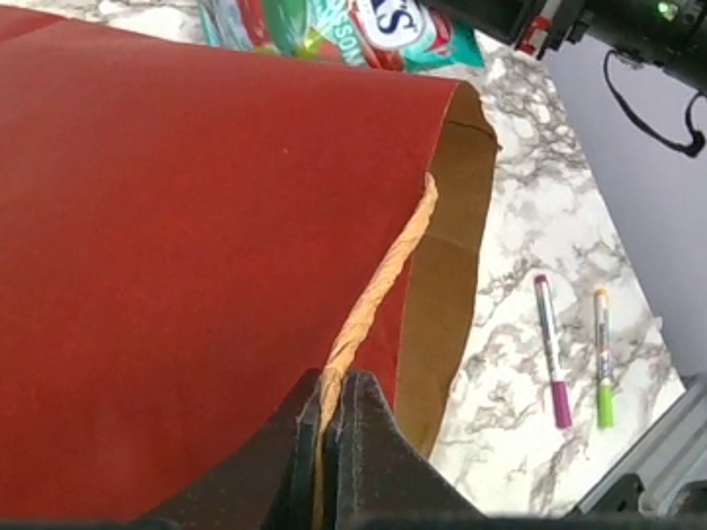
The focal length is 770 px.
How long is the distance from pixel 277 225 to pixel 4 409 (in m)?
0.08

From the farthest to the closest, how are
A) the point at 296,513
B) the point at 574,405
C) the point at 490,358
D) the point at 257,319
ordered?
1. the point at 574,405
2. the point at 490,358
3. the point at 257,319
4. the point at 296,513

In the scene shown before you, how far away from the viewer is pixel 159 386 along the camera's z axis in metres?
0.18

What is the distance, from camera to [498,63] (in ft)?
2.53

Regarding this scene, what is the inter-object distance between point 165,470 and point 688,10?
35.3 cm

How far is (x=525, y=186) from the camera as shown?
74.4 centimetres

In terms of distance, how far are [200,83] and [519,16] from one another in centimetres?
23.6

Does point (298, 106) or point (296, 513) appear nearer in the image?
point (296, 513)

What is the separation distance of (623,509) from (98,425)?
2.050 ft

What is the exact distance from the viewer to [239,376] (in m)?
0.17

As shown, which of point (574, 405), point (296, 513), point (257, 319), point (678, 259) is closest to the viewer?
point (296, 513)

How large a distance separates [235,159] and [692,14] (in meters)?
0.29

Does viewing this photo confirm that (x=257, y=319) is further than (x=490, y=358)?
No

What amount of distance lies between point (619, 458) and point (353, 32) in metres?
0.49

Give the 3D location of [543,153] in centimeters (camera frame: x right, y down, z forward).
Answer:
(19.3, -11.3, 77.9)

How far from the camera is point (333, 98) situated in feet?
0.69

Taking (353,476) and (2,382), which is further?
(2,382)

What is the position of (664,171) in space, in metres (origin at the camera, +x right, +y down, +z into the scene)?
(0.332, -0.100, 0.812)

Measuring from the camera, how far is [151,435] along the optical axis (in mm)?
175

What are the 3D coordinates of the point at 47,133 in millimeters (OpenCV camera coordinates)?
(-98, -42, 249)

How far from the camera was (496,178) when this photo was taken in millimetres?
718

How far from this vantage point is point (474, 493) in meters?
0.59

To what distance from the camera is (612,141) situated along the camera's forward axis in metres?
0.84
